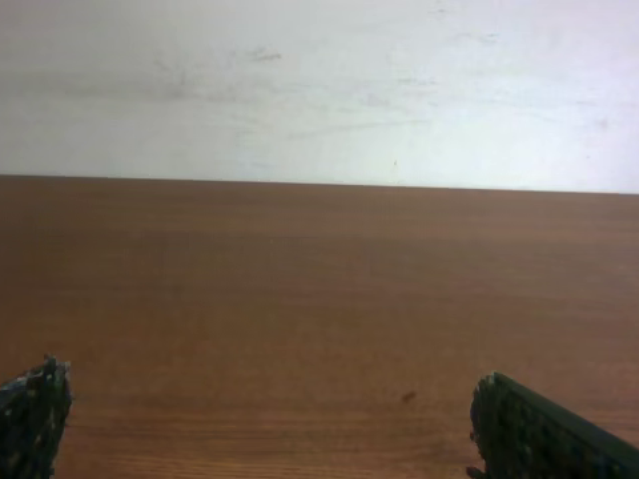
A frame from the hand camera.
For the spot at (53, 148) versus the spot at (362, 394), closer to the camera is the spot at (362, 394).
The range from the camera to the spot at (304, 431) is 0.280 meters.
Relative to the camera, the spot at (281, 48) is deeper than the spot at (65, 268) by 0.126 meters.
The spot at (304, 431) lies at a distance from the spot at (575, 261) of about 0.371 meters.
